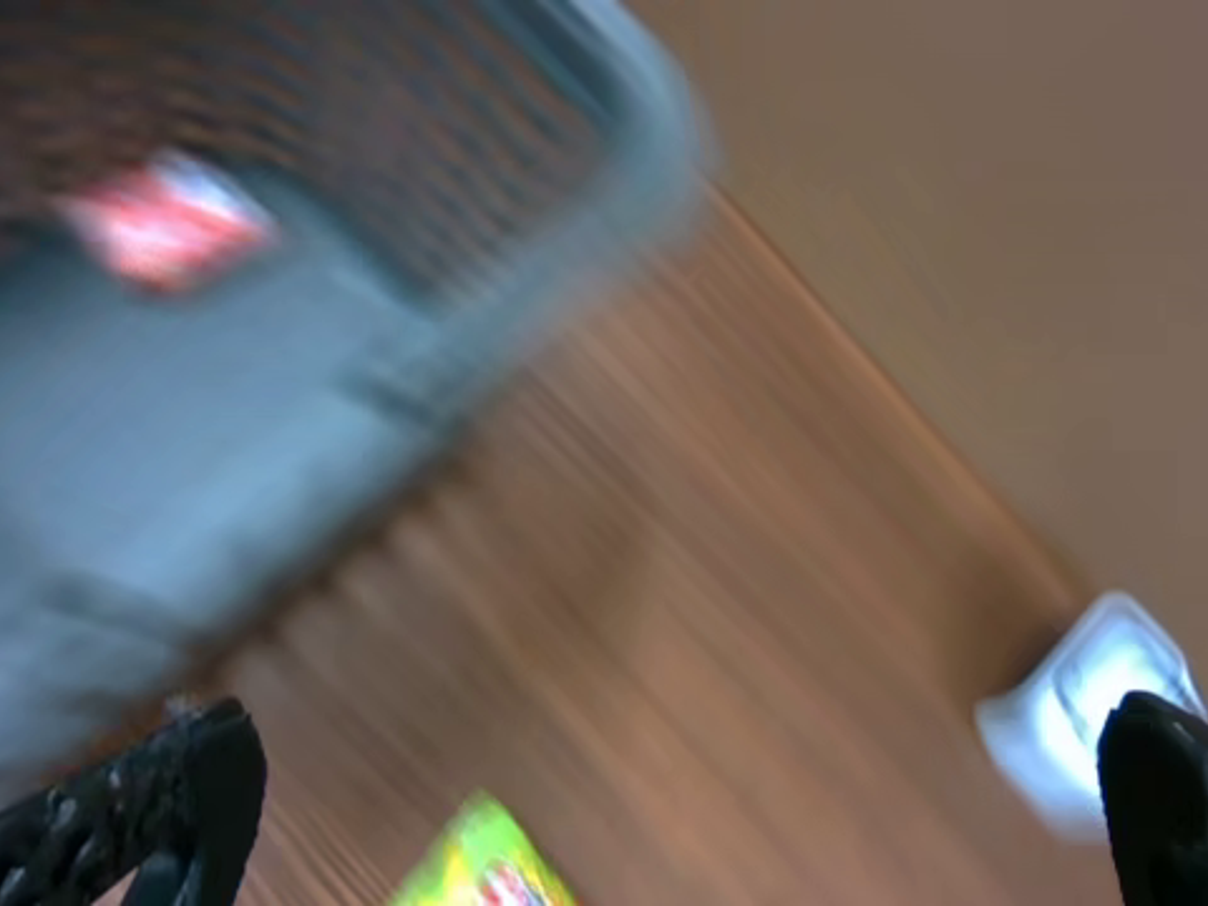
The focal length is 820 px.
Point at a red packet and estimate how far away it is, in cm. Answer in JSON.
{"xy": [167, 222], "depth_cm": 47.1}
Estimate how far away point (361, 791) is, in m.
0.43
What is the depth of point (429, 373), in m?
0.24
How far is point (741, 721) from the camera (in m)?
0.53
